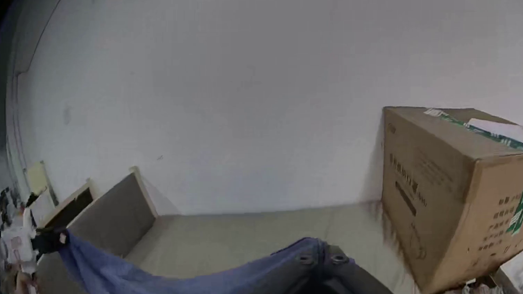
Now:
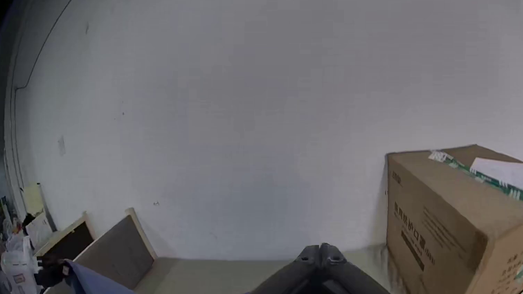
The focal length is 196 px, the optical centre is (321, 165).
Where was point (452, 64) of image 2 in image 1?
[449, 29]
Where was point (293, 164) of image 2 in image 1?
[293, 113]
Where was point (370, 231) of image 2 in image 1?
[365, 185]
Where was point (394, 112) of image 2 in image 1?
[391, 68]
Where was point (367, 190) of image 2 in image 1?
[363, 142]
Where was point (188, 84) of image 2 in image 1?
[196, 41]
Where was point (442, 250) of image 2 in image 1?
[433, 188]
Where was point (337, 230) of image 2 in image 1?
[333, 181]
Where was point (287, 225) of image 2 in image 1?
[285, 175]
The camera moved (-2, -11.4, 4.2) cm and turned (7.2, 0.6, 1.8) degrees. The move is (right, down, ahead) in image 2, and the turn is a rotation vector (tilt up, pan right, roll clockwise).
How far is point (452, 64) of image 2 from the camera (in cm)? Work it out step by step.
Match in image 1: (449, 29)
Lens distortion: too large to triangulate
Estimated depth ≈ 70.1 cm
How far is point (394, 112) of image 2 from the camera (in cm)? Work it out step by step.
Match in image 1: (391, 68)
Lens distortion: too large to triangulate
Estimated depth ≈ 77.4 cm
